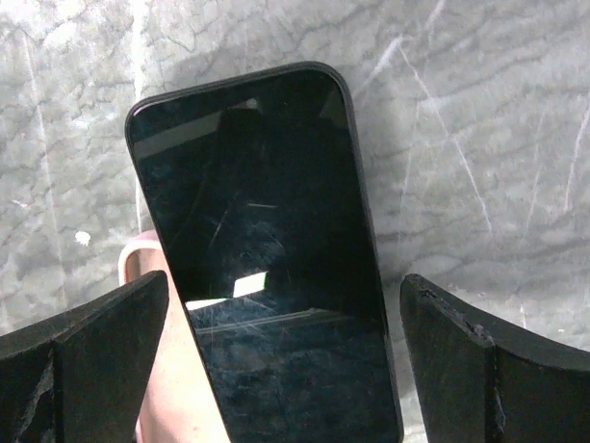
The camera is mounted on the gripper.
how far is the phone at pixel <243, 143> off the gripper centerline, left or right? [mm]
left: 11 mm

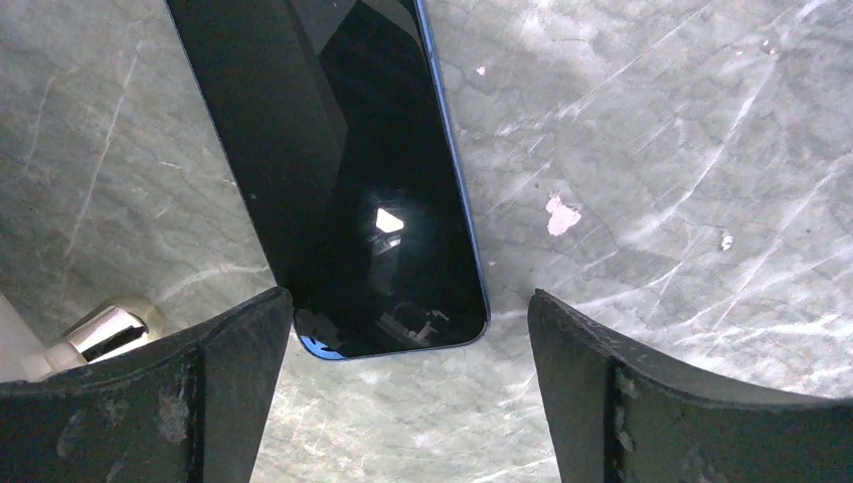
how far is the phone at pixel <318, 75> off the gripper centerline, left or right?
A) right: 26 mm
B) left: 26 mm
B

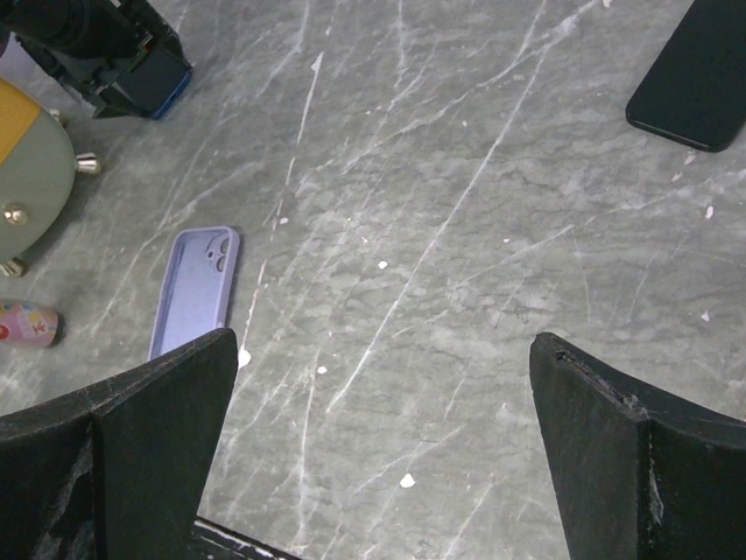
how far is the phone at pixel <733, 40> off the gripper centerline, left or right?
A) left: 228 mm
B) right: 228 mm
B

